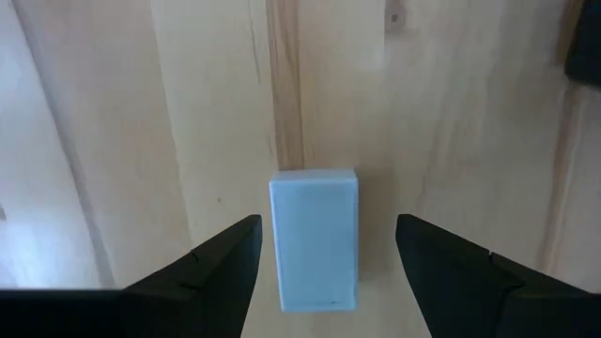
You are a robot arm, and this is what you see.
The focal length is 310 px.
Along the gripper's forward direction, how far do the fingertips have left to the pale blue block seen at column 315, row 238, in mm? 12 mm
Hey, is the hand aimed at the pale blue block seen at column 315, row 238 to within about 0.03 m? yes
